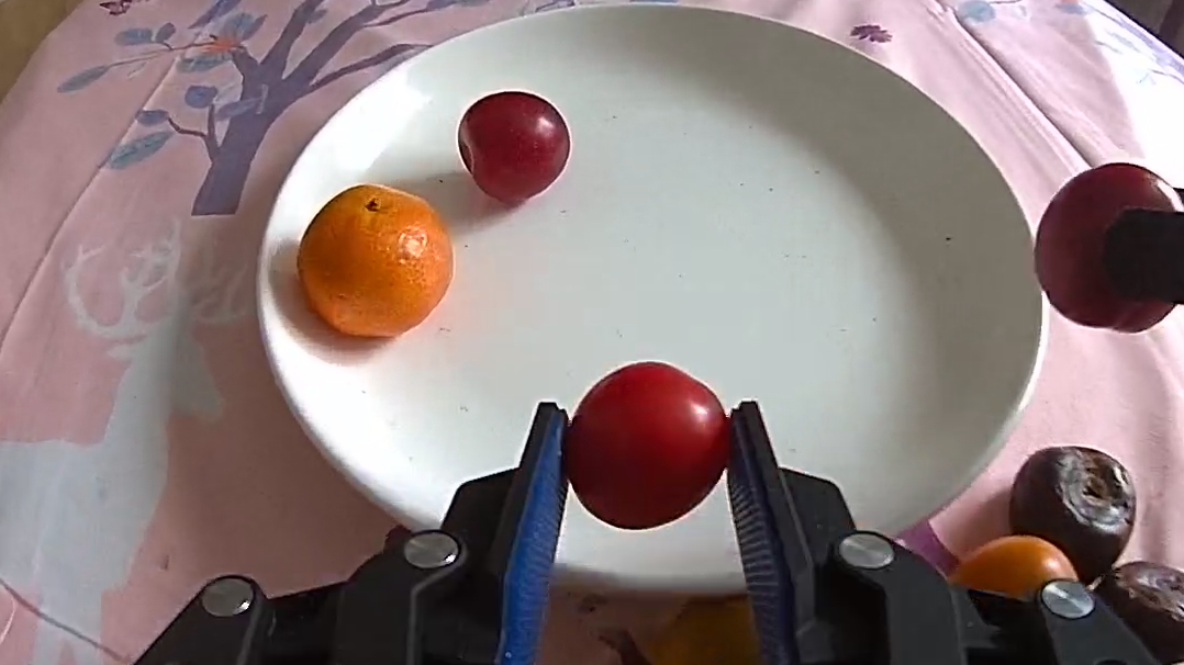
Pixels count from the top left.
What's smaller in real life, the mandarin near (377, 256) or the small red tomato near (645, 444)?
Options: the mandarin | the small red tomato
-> the small red tomato
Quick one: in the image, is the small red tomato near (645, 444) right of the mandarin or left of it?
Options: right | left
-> right
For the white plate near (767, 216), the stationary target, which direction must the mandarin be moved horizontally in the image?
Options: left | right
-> right
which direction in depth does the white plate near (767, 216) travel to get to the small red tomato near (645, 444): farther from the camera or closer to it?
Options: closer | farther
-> closer
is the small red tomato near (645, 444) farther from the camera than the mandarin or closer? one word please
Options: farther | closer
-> closer
